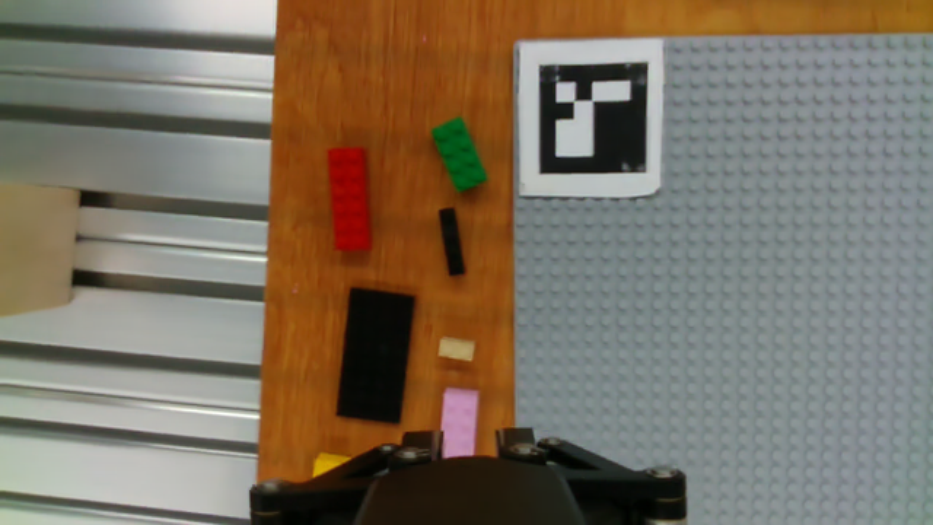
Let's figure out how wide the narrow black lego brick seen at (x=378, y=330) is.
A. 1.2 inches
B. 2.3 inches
A.
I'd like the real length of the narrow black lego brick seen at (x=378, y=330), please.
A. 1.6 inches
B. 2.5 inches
B.
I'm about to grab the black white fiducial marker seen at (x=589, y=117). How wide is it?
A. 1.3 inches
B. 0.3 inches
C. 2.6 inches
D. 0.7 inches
C.
